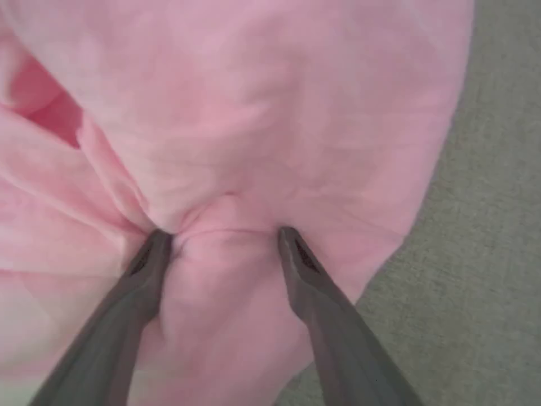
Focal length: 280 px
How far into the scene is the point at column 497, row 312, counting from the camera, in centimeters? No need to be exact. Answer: roughly 13 cm
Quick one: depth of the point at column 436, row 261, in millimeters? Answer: roughly 129 mm
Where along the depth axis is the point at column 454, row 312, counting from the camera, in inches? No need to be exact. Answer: roughly 5 in
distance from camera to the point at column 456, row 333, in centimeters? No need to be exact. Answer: roughly 12 cm
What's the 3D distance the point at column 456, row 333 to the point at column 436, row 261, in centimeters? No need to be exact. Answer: roughly 3 cm
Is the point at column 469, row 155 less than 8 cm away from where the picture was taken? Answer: no
